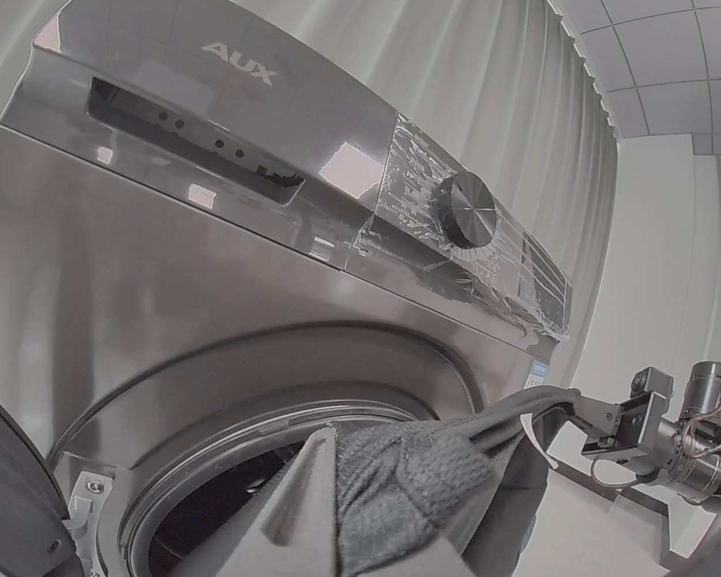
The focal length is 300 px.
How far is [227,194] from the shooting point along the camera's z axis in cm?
13.9

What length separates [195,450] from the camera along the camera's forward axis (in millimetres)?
163

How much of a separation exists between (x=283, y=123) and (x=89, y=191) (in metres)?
0.10

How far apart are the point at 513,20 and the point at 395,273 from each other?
171.1cm

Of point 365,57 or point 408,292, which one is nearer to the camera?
point 408,292

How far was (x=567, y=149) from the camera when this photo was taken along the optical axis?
1.45m

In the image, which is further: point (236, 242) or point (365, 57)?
point (365, 57)

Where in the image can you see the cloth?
[400, 496]

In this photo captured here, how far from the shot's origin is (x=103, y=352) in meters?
0.12

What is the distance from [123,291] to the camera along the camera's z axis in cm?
12.2

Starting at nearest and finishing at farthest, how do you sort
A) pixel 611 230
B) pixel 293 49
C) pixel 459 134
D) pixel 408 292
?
pixel 293 49 < pixel 408 292 < pixel 459 134 < pixel 611 230

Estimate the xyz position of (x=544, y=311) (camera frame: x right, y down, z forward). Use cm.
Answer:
(21.2, 2.9, 32.0)

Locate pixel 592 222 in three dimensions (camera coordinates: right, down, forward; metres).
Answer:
(1.657, -0.446, 1.813)

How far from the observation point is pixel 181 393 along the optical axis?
15.6 centimetres

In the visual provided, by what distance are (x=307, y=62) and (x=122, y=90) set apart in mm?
104

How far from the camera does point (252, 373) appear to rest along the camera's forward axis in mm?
178

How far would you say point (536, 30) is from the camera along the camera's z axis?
3.861 ft

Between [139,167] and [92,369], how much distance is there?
10.7cm
